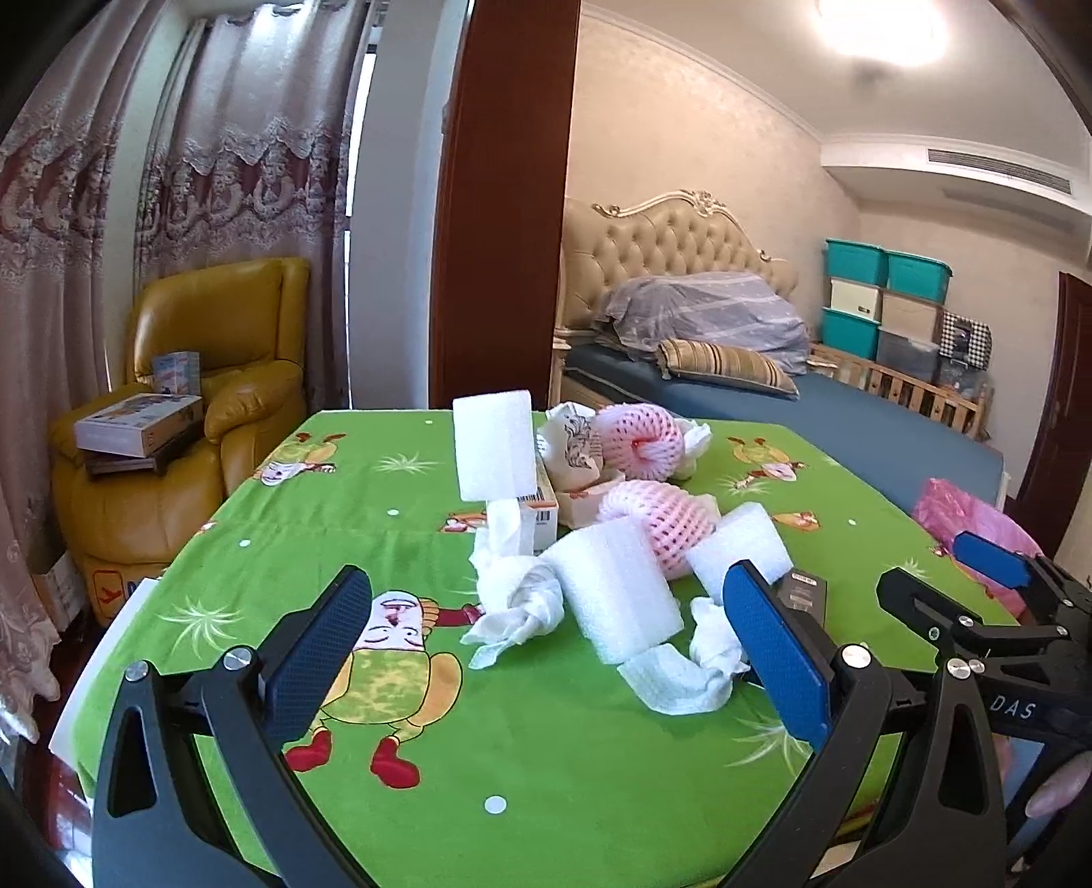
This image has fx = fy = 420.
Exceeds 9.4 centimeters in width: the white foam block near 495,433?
no

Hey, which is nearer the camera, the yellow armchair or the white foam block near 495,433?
white foam block

